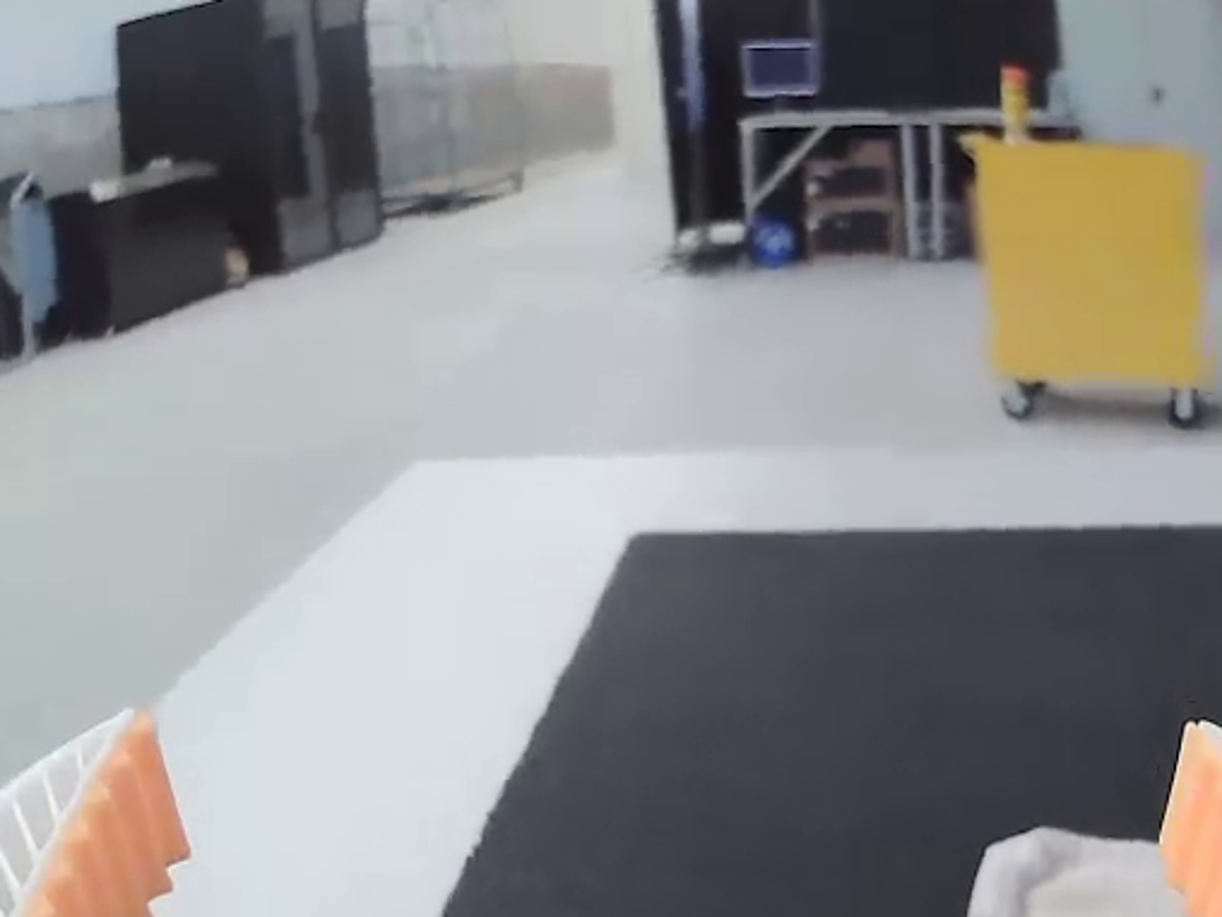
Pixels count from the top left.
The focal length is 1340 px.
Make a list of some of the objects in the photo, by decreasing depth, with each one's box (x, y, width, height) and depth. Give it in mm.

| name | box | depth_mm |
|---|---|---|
| computer monitor | [741, 39, 79, 60] | 5951 |
| yellow cart | [967, 135, 245, 293] | 3429 |

